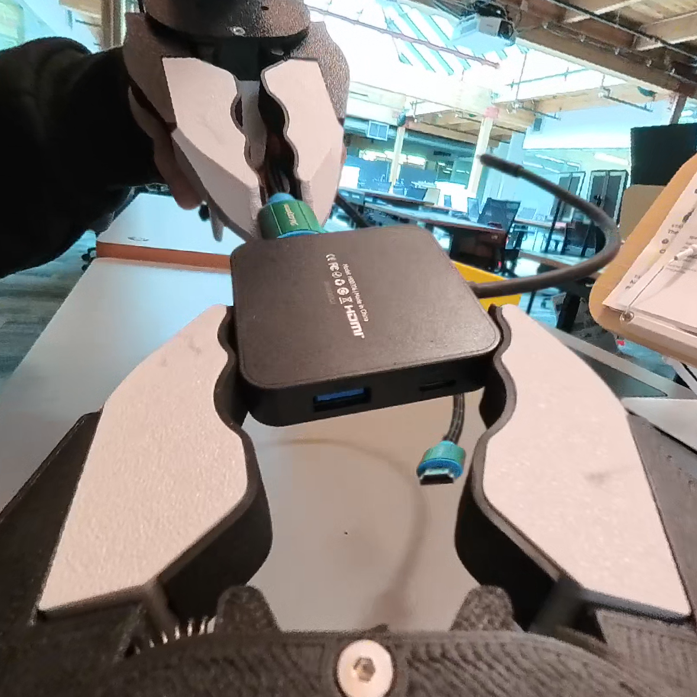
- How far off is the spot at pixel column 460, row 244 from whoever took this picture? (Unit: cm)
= 385.0
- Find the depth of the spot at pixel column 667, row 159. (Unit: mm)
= 1774
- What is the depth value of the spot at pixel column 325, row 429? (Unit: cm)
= 37.4
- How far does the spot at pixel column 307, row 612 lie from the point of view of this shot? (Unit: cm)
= 21.7
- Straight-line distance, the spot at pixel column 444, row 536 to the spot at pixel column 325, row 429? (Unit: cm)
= 12.9
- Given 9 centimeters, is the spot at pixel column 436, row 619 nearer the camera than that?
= no
